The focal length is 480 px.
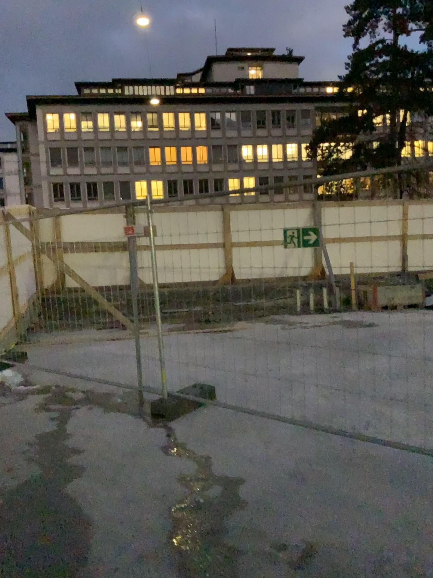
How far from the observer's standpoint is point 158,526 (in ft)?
8.57

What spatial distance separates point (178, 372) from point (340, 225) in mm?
2147

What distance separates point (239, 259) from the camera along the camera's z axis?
385 cm

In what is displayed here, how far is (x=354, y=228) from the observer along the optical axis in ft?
10.4

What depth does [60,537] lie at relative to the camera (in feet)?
8.36

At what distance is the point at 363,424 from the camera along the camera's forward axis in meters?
3.68

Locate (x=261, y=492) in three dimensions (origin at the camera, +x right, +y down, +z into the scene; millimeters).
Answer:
(281, 1277, 2914)

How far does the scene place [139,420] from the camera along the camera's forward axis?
13.7 feet

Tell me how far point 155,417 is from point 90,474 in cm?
102

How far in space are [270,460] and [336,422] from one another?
2.49 ft

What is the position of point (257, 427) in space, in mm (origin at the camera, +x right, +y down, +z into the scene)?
(341, 1180, 3916)

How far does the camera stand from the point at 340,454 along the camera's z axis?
3.40 metres

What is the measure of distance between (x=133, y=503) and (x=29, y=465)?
101 centimetres

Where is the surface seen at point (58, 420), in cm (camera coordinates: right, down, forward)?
(-139, 122, 425)

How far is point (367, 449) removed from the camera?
3.43 m

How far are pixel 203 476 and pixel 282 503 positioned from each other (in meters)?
0.60

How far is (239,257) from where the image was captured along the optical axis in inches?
151
